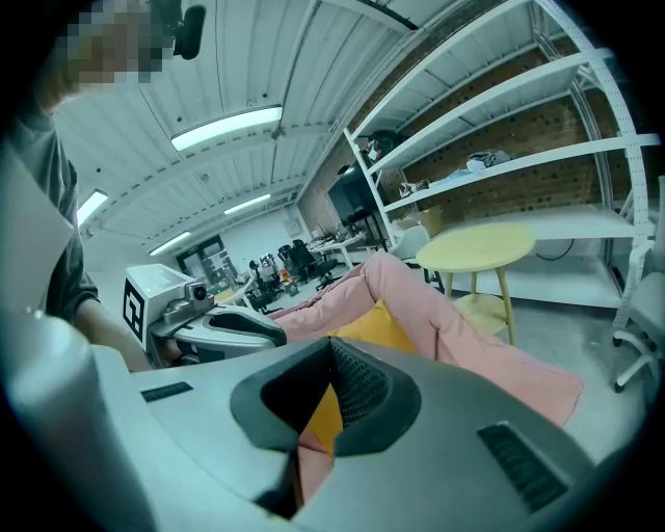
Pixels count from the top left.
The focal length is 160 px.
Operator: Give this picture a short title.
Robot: Gripper above pink fabric in a workshop
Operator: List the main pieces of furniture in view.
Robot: Round yellow table, white shelves, desks, chairs
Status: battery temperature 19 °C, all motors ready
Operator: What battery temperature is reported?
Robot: 19 °C
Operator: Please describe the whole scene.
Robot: A gripper is held over pink and yellow-orange soft furnishings in a large room with a white ceiling and strip lights. A round yellow table and tall white shelves against a brick wall are on the right, with desks and chairs further back. Part of a person and a second gripper-like device can be seen on the left.
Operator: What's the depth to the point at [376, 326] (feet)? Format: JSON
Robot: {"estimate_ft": 1.3}
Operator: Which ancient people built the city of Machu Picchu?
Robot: The Inca built Machu Picchu in the 15th century.
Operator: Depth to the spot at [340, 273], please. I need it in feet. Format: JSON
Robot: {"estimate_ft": 12.4}
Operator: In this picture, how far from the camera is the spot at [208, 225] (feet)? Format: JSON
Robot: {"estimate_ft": 12.8}
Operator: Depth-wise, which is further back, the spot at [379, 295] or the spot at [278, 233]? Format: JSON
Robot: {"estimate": "spot at [278, 233]"}
